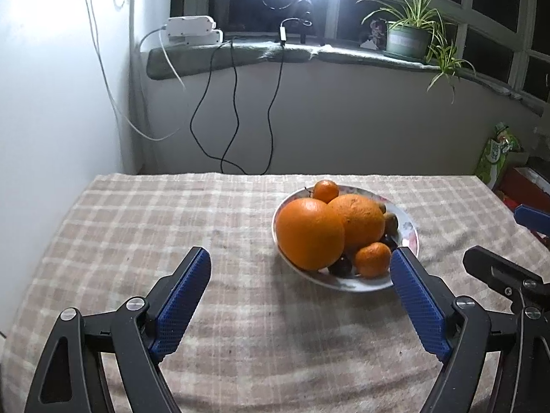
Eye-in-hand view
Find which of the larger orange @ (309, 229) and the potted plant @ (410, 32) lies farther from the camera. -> The potted plant is the farther one.
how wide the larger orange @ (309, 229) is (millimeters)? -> I'd put it at 71 millimeters.
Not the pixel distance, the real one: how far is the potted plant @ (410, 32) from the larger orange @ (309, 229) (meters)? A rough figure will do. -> The distance is about 0.69 meters.
